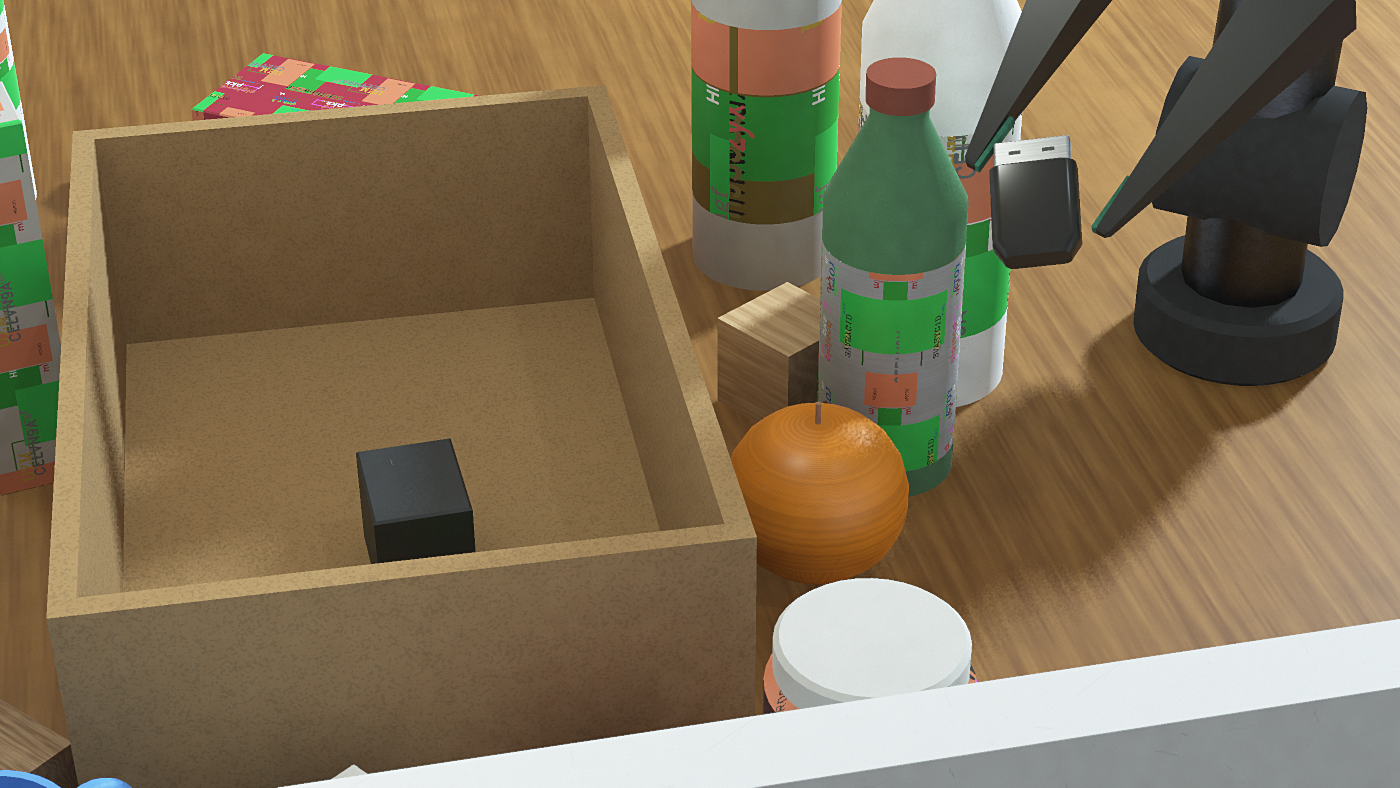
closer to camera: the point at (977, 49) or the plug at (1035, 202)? the plug at (1035, 202)
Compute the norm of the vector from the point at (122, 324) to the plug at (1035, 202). about 55.2 centimeters
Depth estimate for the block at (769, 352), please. about 117.8 centimeters
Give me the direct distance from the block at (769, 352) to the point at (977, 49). about 17.5 centimeters
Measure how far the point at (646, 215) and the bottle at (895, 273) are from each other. about 12.3 centimeters
